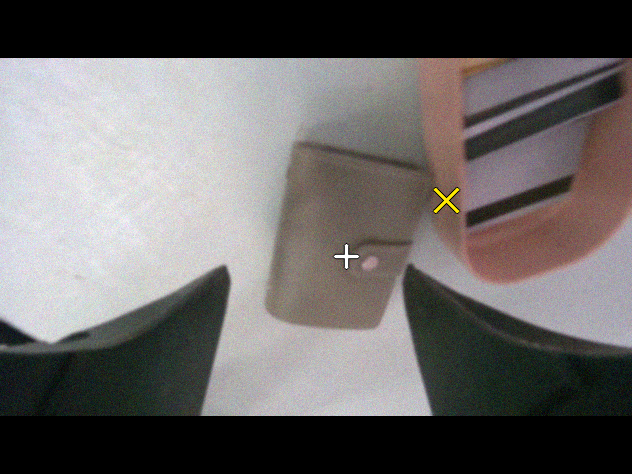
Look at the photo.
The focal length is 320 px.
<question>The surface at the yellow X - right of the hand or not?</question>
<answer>yes</answer>
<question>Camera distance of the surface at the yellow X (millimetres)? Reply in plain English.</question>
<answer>I'd say 170 mm.</answer>
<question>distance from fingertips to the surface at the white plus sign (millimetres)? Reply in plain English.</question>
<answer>32 mm from the fingertips.</answer>
